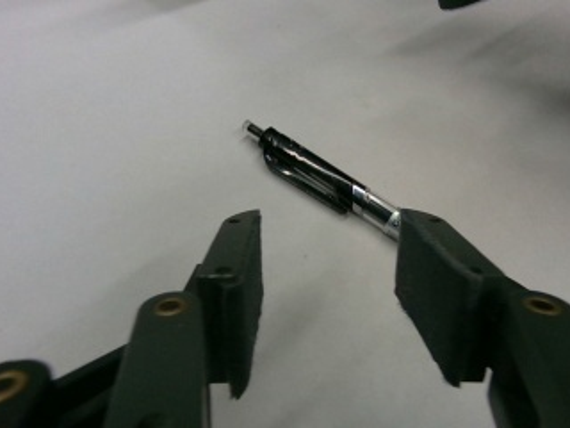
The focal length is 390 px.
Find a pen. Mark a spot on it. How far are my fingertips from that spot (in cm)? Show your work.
Where the fingertips would meet: pixel (332, 240), depth ≈ 11.4 cm
Pen: pixel (294, 164), depth ≈ 16.4 cm
Forward = object depth − fingertip depth = 16.4 − 11.4 = 5.0 cm
Right of the fingertips ≈ -1.2 cm
Down from the fingertips ≈ -2.8 cm
Straight-line distance = √(forward² + right² + down²) = √(5.0² + (-1.2)² + (-2.8)²) = 5.9 cm
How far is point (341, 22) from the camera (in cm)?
23.9
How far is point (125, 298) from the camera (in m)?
0.134
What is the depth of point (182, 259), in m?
0.144
